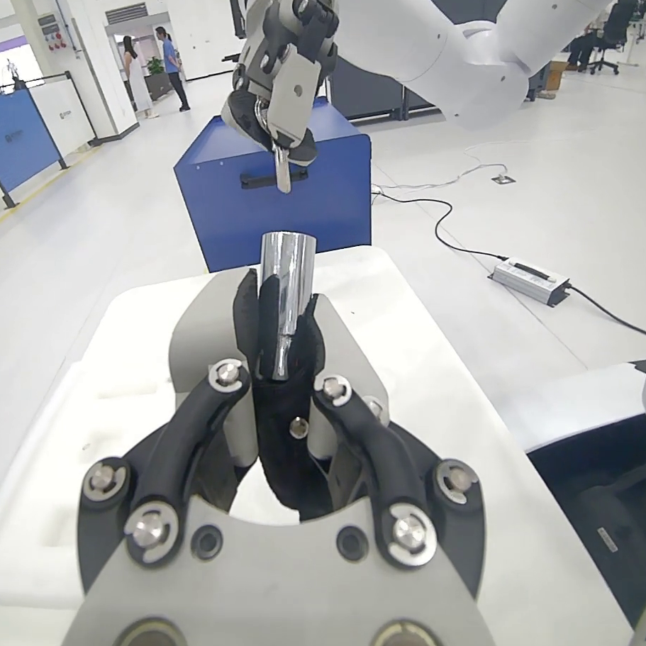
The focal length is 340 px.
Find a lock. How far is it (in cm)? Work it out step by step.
Pixel: (286, 298)
Edges: (279, 379), (290, 232)
Apparent size = √((290 − 279)² + (379 − 232)²) = 147 px
True size ≈ 5.2 cm
Depth = focal length × true size / apparent size = 340 × 5.2 / 147 = 12.0 cm
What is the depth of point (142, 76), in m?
6.04
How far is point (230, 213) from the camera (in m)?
0.75
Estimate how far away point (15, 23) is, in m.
4.36
